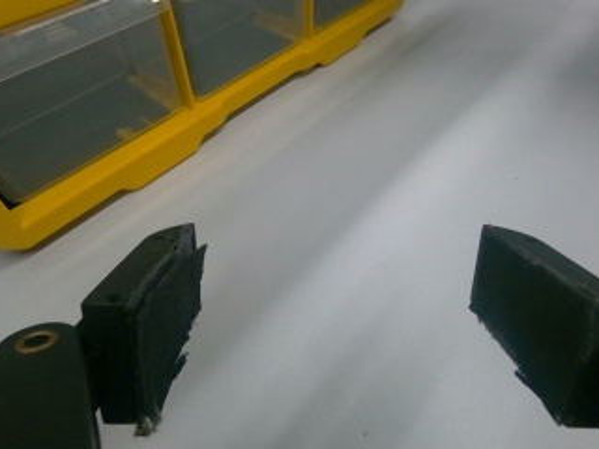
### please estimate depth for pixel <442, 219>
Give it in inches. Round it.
10in.

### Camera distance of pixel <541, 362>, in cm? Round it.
8cm.

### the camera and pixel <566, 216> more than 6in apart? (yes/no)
Yes.

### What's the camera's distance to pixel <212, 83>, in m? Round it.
0.27m.

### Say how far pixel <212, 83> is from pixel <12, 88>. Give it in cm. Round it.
12cm.

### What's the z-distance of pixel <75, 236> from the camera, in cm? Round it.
24cm.

